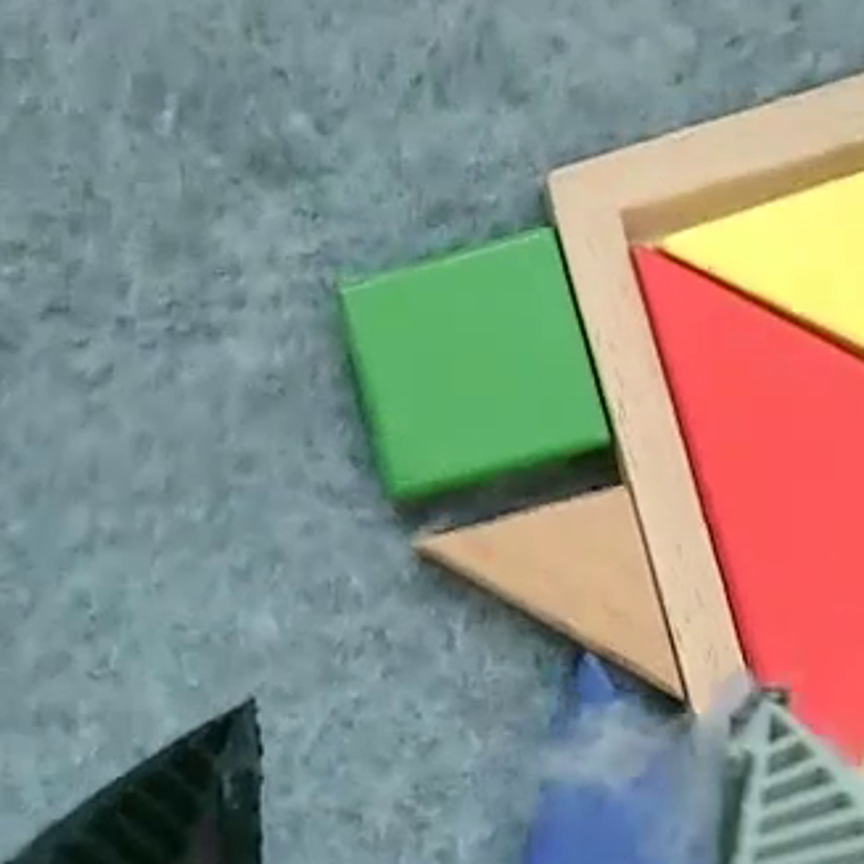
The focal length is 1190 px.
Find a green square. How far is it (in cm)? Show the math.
Location: (471, 360)
Edges: (362, 396), (583, 335)
Apparent size = √((583 - 362)² + (396 - 335)²) = 229 px
Physical size ≈ 3.5 cm
Depth = focal length × physical size / apparent size = 1190 × 3.5 / 229 = 18.2 cm
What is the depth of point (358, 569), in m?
0.197
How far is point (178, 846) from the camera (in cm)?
10.9
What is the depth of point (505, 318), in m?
0.185
